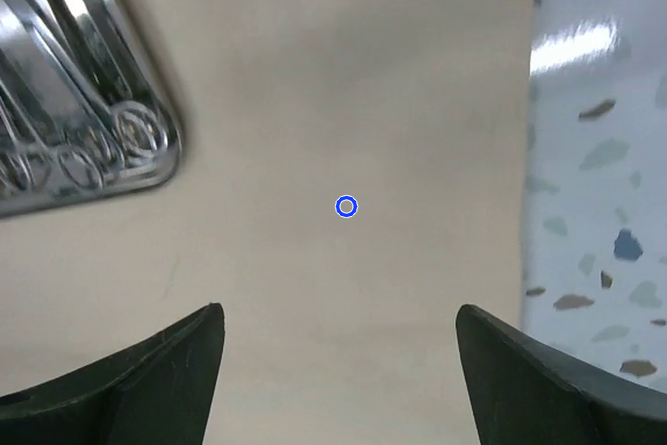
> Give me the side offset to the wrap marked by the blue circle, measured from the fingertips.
0.1 in to the right
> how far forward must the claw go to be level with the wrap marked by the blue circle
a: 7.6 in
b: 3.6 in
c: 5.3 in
b
